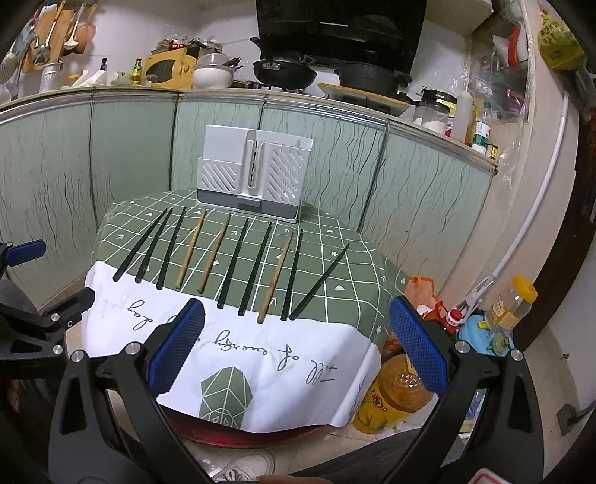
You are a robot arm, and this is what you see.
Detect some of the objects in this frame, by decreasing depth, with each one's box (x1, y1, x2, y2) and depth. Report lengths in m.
1. black cooking pot: [250, 37, 317, 90], 0.844 m
2. wooden cutting board: [318, 83, 410, 117], 0.815 m
3. black cooking pot: [335, 62, 412, 97], 0.762 m
4. white bowl: [193, 66, 234, 89], 0.732 m
5. white bowl: [197, 53, 229, 67], 0.726 m
6. green checkered tablecloth: [91, 190, 407, 344], 0.336 m
7. black chopstick: [281, 229, 304, 321], 0.278 m
8. black chopstick: [135, 207, 173, 284], 0.276 m
9. black chopstick: [217, 218, 249, 309], 0.273 m
10. wooden chopstick: [257, 231, 294, 324], 0.258 m

